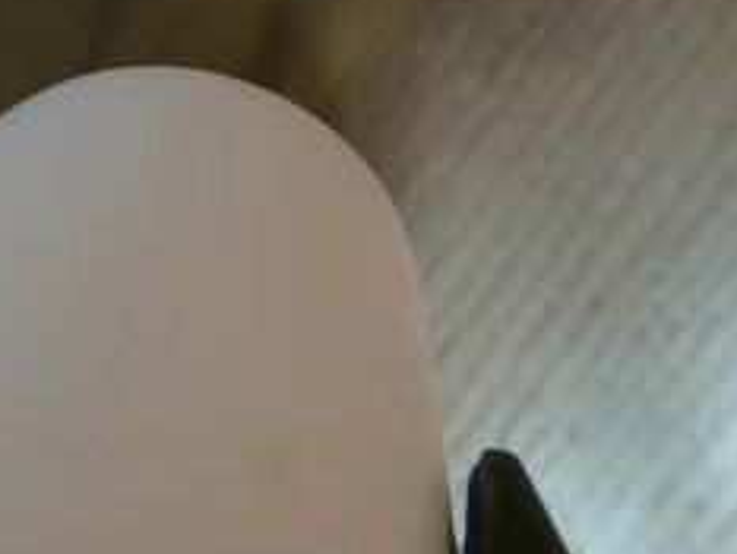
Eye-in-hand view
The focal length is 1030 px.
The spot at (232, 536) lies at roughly 7 centimeters from the camera.
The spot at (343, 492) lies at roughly 8 centimeters from the camera.
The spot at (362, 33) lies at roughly 14 centimeters from the camera.
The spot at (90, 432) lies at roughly 7 centimeters from the camera.
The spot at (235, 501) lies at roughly 7 centimeters from the camera.
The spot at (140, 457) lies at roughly 7 centimeters from the camera.
